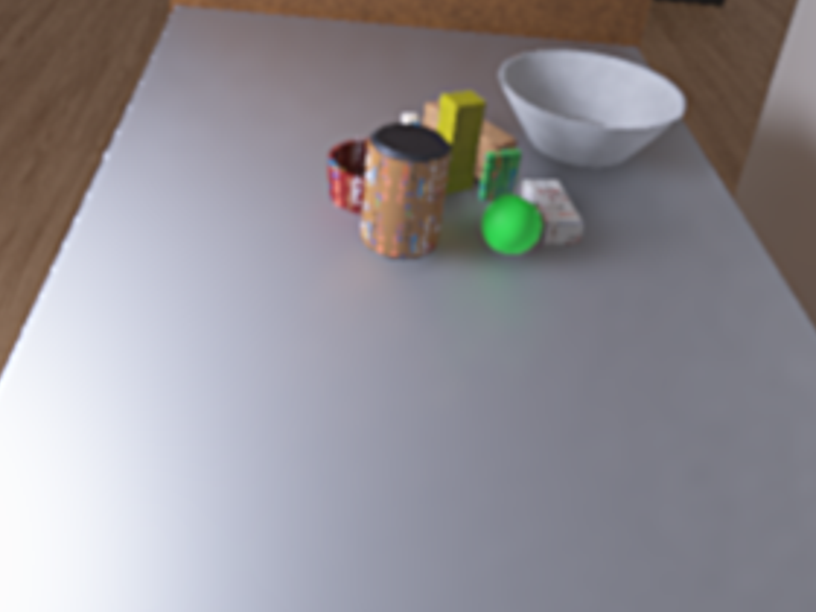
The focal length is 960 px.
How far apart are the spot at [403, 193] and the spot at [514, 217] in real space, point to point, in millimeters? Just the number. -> 110
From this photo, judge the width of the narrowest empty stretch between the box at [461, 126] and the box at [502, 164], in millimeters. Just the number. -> 17
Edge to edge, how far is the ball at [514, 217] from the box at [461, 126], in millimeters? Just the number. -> 82
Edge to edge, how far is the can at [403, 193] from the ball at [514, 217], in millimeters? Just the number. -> 40
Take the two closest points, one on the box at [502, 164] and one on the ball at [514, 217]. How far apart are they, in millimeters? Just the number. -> 62
